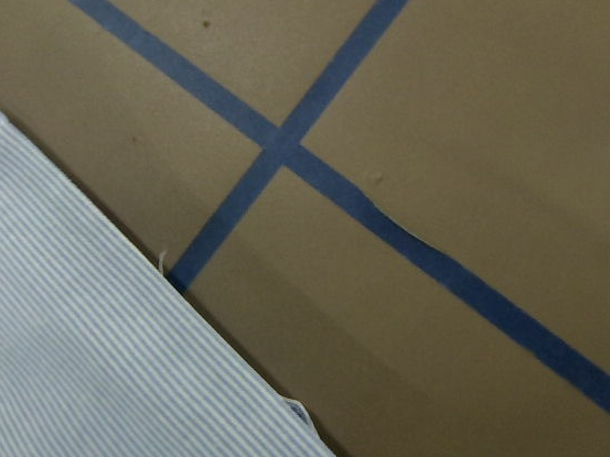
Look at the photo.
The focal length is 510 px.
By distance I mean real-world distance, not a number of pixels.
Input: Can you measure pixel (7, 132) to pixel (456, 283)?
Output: 196 mm
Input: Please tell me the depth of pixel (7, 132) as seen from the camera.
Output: 221 mm
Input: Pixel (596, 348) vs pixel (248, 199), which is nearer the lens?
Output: Pixel (596, 348)
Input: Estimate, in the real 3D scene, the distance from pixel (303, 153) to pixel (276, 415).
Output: 97 mm
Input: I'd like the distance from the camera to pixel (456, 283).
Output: 176 mm
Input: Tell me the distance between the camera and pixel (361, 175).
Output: 188 mm
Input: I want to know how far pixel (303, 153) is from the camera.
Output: 193 mm
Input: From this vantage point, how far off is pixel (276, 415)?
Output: 180 mm
